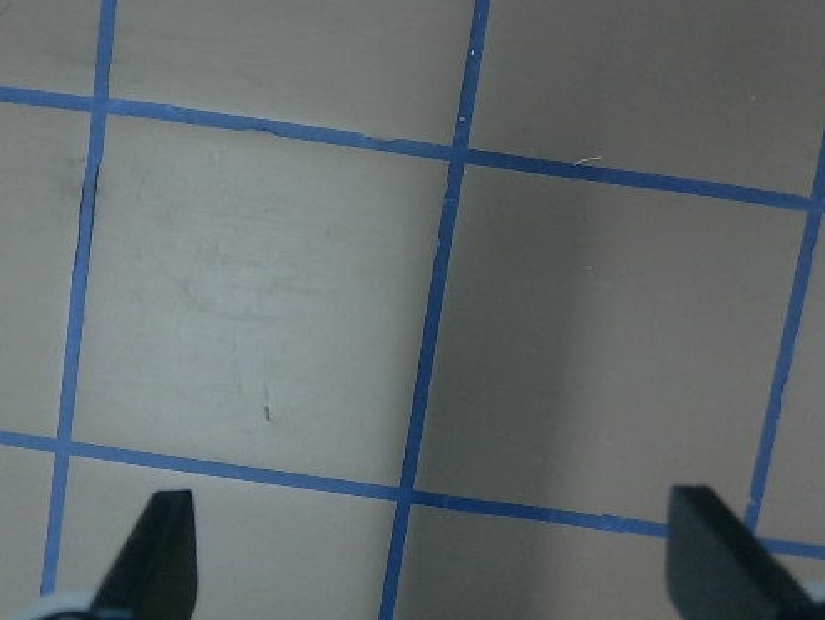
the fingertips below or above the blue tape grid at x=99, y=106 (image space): Below.
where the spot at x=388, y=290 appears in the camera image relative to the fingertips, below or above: Above.
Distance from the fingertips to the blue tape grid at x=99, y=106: 0.426 m.
